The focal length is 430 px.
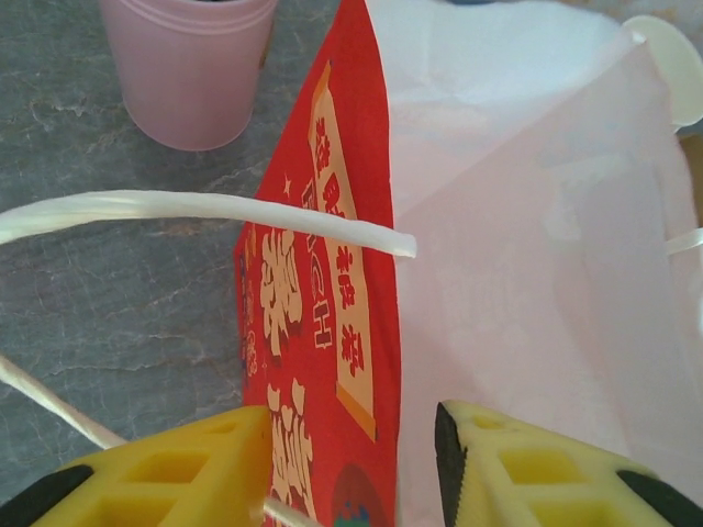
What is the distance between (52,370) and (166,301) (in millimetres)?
86

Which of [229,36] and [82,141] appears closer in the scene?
[229,36]

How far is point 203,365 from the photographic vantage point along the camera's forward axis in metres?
0.324

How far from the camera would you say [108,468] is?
0.215 ft

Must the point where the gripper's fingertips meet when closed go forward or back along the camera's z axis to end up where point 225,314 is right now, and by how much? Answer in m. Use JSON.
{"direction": "forward", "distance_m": 0.245}

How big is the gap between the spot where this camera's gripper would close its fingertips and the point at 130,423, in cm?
26.8

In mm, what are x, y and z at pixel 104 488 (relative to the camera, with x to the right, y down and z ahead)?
(-34, 32, 61)

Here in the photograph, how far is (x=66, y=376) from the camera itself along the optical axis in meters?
0.294

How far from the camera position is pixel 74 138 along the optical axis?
13.08 inches

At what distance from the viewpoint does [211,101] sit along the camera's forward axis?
30.4 cm

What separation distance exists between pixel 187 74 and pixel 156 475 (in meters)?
0.261

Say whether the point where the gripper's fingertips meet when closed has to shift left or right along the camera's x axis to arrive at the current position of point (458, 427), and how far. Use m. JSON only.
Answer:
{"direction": "right", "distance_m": 0.019}

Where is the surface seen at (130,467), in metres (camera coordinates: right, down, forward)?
(-0.034, 0.032, 0.067)

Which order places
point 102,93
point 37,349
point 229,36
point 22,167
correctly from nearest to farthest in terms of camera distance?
1. point 229,36
2. point 37,349
3. point 22,167
4. point 102,93

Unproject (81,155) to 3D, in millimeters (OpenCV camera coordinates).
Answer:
(-204, -84, 331)

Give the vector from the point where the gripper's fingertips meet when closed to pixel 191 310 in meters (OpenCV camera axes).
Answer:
(-0.120, 0.000, 0.237)

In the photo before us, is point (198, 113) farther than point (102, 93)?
No

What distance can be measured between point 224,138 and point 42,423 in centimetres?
24.6

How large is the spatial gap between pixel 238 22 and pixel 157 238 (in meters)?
0.172

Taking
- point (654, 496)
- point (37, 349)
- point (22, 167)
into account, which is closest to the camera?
point (654, 496)

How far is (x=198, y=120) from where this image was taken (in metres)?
0.322

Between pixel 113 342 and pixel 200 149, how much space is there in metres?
0.167

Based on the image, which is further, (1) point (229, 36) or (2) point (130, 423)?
(2) point (130, 423)

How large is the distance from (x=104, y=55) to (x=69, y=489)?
39.4 centimetres

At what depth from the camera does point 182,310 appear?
0.329 m

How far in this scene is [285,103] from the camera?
0.400m

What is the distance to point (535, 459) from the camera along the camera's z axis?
0.229 ft
